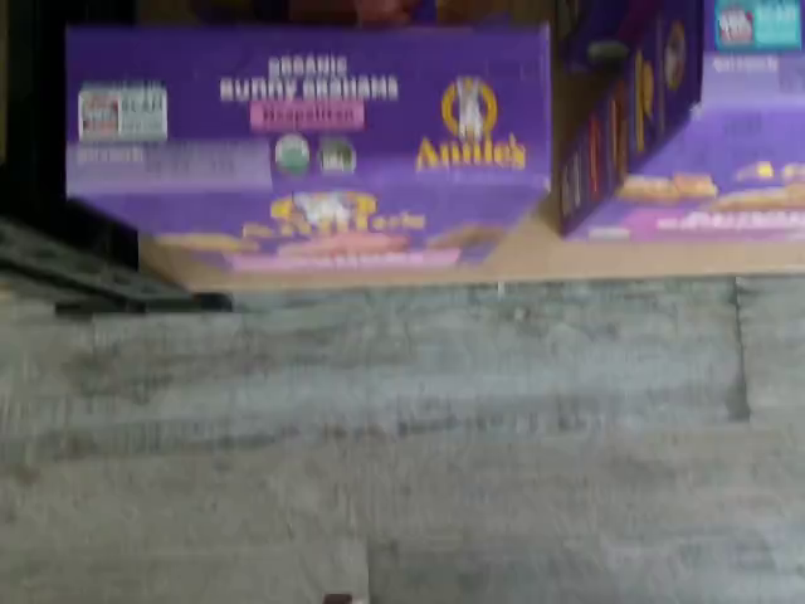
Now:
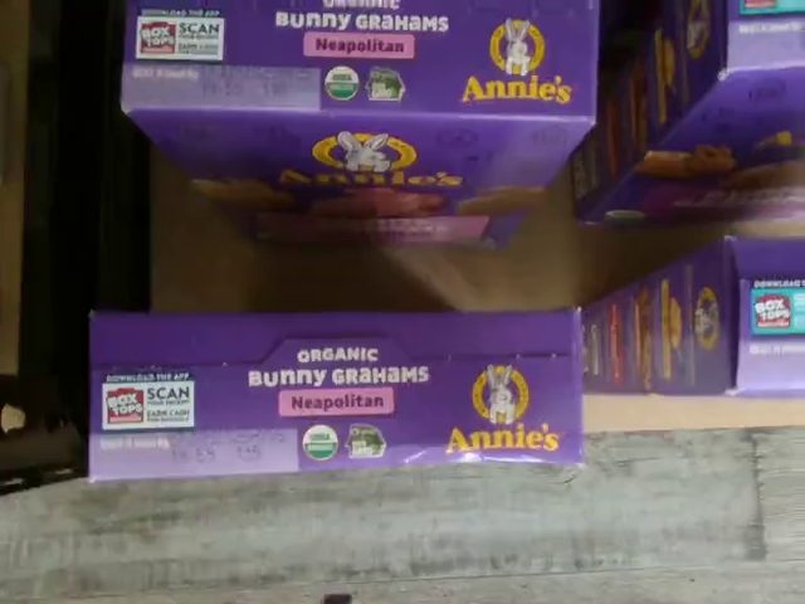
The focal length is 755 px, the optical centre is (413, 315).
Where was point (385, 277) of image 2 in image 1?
hidden
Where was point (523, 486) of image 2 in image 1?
[509, 350]
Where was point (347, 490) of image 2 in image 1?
[336, 354]
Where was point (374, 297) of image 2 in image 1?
hidden
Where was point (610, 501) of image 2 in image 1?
[595, 364]
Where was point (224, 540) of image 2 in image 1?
[215, 402]
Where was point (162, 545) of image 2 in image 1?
[154, 408]
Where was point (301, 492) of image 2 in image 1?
[290, 357]
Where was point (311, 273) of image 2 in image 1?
hidden
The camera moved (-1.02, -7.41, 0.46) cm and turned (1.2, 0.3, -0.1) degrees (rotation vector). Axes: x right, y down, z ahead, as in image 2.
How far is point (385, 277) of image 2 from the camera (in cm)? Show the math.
Same point in image 1: hidden, so can't triangulate
Depth ~ 41.3 cm
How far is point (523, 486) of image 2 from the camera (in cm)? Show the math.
Same point in image 1: (509, 350)
Lens distortion: small
Without the rotation = (509, 350) rotated by (-1.2, -0.3, 0.1) degrees = (505, 366)
Disparity in y = 366 - 486 = -120 px
Pixels from centre = 366 - 315 = 51 px
Depth = (focal length * move down - pixels from centre * move ahead) / disparity = (755 * (-7.41) - 51 * 0.46) / (-120) = (-5594.55 - 23.46) / (-120) = -5618.01 / (-120) = 46.8 cm
